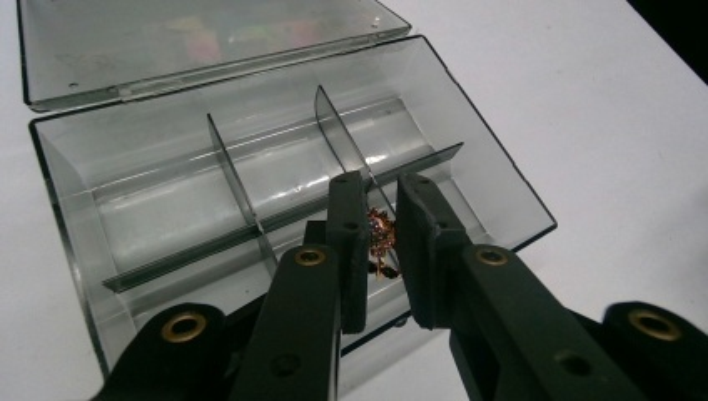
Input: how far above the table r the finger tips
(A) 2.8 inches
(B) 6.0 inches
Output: (A) 2.8 inches
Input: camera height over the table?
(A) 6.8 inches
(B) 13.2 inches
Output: (A) 6.8 inches
